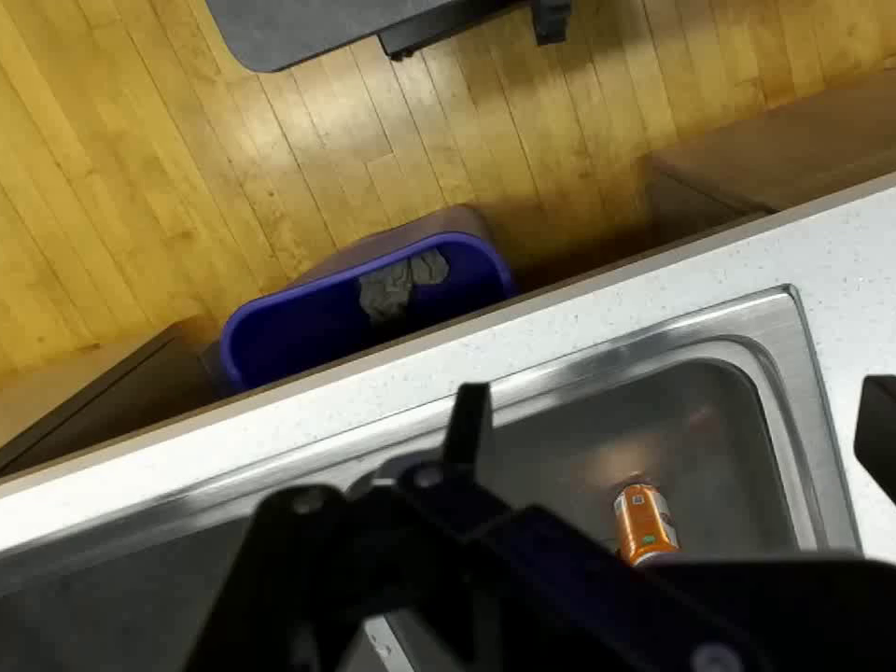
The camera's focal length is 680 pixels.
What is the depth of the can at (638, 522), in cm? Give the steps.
Physical span ~ 5.3 cm
Opposite edges: (617, 526), (671, 516)
Span in pixels = sqrt((671 - 617)**2 + (526 - 516)**2) = 55 px
Depth = focal length * physical span / span in pixels = 680 * 5.3 / 55 = 65.5 cm
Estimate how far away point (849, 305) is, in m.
0.52
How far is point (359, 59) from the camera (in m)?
1.25
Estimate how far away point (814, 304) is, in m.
0.52
